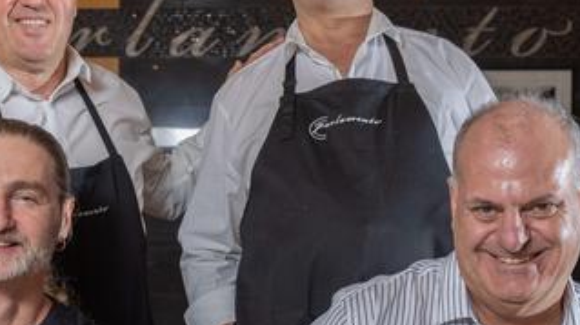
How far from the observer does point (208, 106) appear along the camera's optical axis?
667cm

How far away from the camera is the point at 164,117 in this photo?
6682mm

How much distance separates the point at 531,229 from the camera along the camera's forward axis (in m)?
1.67

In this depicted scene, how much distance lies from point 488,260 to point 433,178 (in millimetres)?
516

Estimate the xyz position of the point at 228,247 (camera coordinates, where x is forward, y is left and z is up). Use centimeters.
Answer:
(241, 14, -19)

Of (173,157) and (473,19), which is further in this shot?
(473,19)

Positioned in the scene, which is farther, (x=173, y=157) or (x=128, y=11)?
(x=128, y=11)

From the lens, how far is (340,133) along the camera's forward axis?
2.20 m

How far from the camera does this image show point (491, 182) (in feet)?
5.48

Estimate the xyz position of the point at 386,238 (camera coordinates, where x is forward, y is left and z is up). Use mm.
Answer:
(2120, -185, -148)

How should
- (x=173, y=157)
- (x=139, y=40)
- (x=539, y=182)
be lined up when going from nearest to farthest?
(x=539, y=182), (x=173, y=157), (x=139, y=40)

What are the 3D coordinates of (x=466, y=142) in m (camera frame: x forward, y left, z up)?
(1.71, -0.27, 0.03)

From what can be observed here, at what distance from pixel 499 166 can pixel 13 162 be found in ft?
2.63

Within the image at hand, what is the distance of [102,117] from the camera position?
2.50 metres

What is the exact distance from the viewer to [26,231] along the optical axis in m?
1.82

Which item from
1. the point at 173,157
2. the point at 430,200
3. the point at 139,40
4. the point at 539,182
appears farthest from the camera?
the point at 139,40

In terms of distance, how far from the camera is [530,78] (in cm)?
673

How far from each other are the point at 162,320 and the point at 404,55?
14.9ft

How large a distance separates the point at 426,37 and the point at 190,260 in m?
0.73

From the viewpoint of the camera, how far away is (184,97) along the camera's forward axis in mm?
6690

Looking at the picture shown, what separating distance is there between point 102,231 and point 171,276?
4331mm

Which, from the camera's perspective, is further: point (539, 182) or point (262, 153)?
point (262, 153)

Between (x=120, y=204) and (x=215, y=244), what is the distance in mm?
230
